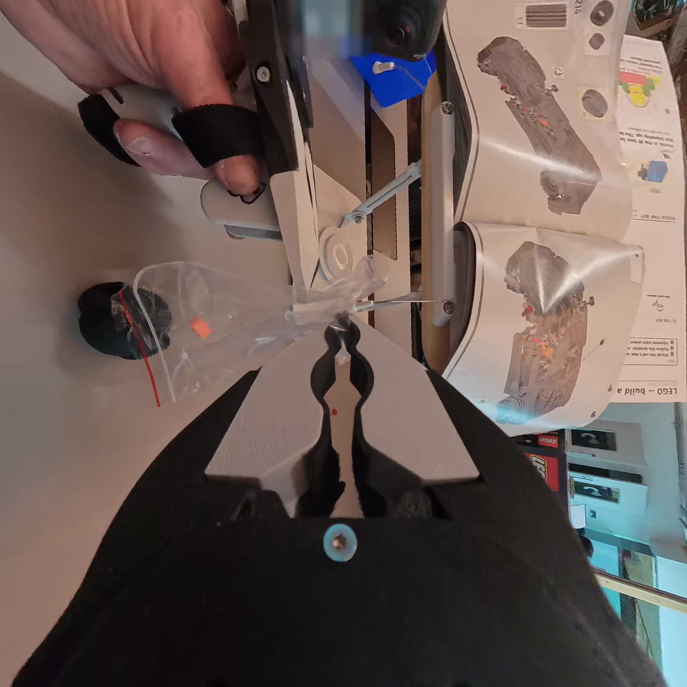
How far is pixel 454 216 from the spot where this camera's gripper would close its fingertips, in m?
0.19

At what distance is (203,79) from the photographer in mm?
125

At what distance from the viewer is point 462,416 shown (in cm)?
7.9

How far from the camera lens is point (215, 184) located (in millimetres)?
154

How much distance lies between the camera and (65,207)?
188 mm

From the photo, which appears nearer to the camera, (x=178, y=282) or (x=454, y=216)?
(x=178, y=282)

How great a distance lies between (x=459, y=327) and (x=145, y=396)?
10.49 inches

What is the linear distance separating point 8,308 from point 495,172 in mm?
368

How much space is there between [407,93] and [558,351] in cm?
52.1

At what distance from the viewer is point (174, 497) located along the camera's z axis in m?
0.06

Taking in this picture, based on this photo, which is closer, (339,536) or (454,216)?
(339,536)

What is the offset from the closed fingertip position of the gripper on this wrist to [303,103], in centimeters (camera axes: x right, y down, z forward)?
(-2.3, -12.1, 1.1)

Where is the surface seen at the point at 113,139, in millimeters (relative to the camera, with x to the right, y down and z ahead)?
(-125, -111, 156)

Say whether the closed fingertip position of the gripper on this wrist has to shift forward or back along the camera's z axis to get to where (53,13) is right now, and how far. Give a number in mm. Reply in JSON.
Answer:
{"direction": "back", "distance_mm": 33}

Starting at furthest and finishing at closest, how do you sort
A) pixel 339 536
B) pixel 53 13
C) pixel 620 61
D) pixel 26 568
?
pixel 620 61, pixel 26 568, pixel 53 13, pixel 339 536

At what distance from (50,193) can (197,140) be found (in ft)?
0.42

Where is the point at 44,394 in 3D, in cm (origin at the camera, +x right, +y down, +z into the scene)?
(-18.5, 3.1, 17.8)

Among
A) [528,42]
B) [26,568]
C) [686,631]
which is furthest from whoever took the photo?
[686,631]

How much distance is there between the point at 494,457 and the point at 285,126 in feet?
0.50

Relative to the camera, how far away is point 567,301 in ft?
0.84

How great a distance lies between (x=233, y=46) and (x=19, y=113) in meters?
0.15

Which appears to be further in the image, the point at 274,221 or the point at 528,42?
the point at 528,42

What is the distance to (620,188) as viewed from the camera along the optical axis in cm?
29.1

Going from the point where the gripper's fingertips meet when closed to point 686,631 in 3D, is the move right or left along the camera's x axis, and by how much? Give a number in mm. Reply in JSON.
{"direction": "right", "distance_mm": 4873}

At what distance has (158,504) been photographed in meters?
0.06

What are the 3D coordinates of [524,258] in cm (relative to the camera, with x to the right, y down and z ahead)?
(16.0, -7.5, 25.5)

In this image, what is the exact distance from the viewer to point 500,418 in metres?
0.30
